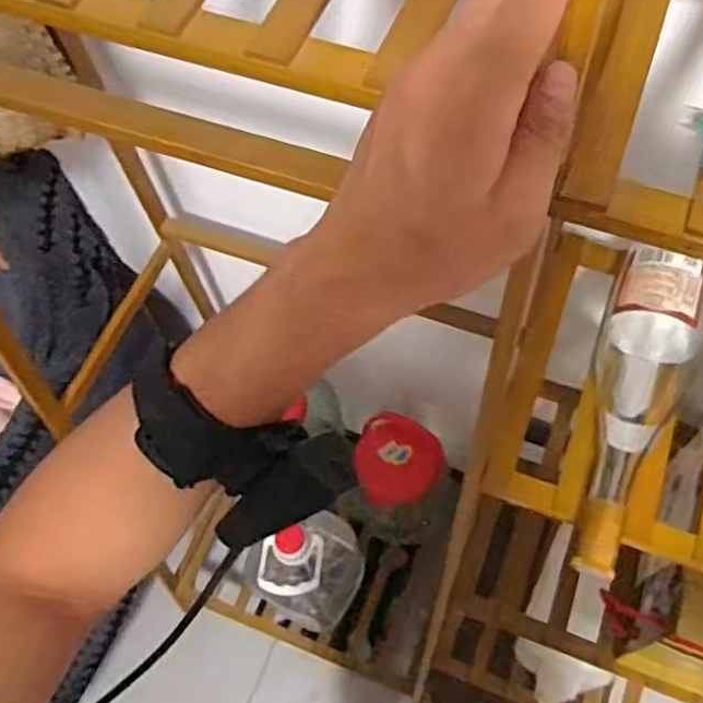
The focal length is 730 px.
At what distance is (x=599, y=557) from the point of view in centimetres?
49.0

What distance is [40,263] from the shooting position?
109.0cm

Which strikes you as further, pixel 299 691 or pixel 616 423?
pixel 299 691

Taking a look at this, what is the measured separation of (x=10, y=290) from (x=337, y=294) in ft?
3.036

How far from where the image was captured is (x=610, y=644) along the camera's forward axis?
76.6cm

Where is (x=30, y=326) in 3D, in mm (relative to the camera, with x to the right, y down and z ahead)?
(-477, -38, 1126)

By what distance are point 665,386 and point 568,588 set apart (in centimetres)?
32.2

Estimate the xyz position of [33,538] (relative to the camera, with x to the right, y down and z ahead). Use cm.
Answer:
(-14.3, 8.4, 34.5)

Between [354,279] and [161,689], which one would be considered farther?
[161,689]

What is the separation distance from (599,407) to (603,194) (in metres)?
0.278

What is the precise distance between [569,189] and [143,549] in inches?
10.66

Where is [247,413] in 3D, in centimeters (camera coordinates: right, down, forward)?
(-4.3, 2.5, 31.0)

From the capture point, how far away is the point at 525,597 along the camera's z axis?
95.8cm

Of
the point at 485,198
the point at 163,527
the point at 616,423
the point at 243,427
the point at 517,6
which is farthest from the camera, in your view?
the point at 616,423

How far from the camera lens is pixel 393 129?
0.251 metres

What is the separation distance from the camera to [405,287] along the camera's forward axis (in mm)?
270

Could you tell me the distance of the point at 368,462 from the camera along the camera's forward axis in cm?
122.2

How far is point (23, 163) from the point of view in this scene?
0.986m

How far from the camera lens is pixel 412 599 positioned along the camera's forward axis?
1.313m

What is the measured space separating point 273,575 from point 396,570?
1.175 ft

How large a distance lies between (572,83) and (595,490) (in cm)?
34.8

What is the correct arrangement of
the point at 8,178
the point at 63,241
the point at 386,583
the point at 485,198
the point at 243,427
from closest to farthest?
the point at 485,198 → the point at 243,427 → the point at 8,178 → the point at 63,241 → the point at 386,583

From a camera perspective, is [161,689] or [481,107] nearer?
[481,107]
